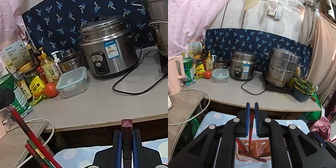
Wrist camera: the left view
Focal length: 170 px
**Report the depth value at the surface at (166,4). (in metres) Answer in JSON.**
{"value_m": 0.501}

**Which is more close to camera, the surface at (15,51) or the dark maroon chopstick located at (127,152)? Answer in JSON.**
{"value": "dark maroon chopstick located at (127,152)"}

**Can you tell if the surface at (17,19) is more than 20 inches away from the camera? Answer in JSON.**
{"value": true}

